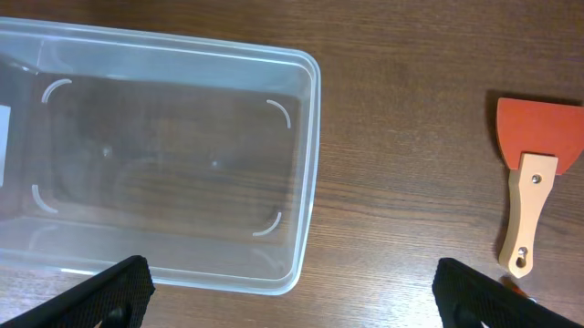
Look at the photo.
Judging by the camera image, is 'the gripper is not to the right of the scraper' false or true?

true

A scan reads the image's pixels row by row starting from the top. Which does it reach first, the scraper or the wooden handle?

the scraper

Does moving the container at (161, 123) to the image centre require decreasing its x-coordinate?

no

